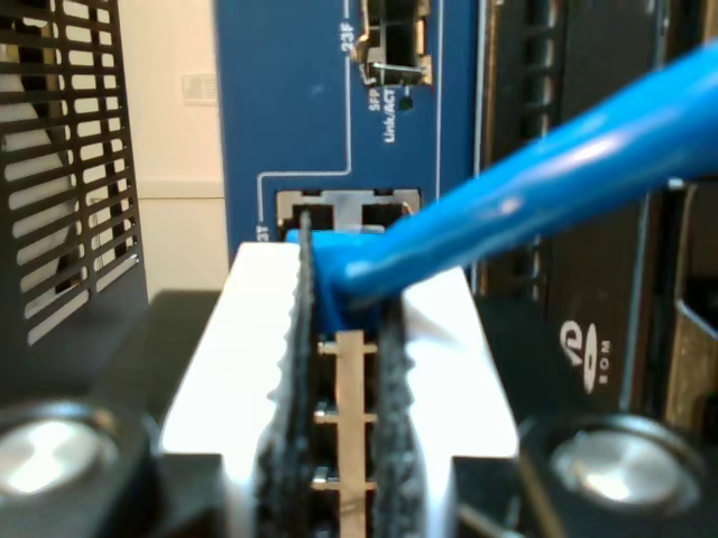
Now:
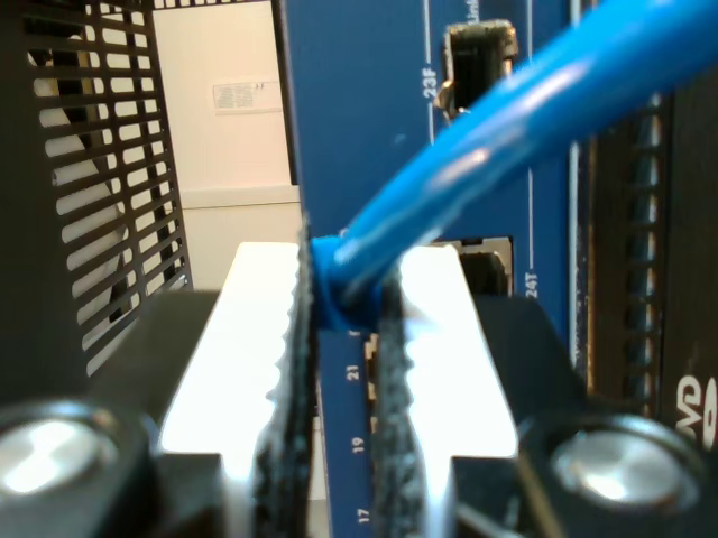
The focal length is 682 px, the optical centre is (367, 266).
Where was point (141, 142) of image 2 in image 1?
[98, 117]
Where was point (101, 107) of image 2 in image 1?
[59, 78]
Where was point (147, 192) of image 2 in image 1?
[101, 167]
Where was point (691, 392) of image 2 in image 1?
[573, 337]
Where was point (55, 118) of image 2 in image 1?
[11, 84]
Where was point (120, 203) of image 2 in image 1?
[72, 175]
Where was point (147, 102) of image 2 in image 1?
[106, 78]
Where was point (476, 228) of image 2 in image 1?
[386, 177]
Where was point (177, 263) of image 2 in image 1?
[129, 242]
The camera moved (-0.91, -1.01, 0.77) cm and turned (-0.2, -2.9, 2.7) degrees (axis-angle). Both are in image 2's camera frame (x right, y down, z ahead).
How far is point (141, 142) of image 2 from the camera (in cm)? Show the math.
In image 1: (98, 117)
Lens distortion: small
Corrected for the turn = (98, 117) rotated by (0.2, 2.9, -2.7) degrees = (130, 129)
Shift in y = 129 - 142 = -13 px
Pixels from centre = 129 - 266 = -137 px
Depth = (focal length × move down - pixels from centre × move ahead) / shift = (682 × (-1.01) - (-137) × 0.77) / (-13) = (-688.82 - (-105.49)) / (-13) = -583.33 / (-13) = 44.9 cm
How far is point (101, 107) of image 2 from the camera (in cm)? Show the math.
In image 1: (59, 78)
Lens distortion: small
Corrected for the turn = (59, 78) rotated by (0.2, 2.9, -2.7) degrees = (91, 93)
Shift in y = 93 - 107 = -14 px
Pixels from centre = 93 - 266 = -173 px
Depth = (focal length × move down - pixels from centre × move ahead) / shift = (682 × (-1.01) - (-173) × 0.77) / (-14) = (-688.82 - (-133.21)) / (-14) = -555.61 / (-14) = 39.7 cm
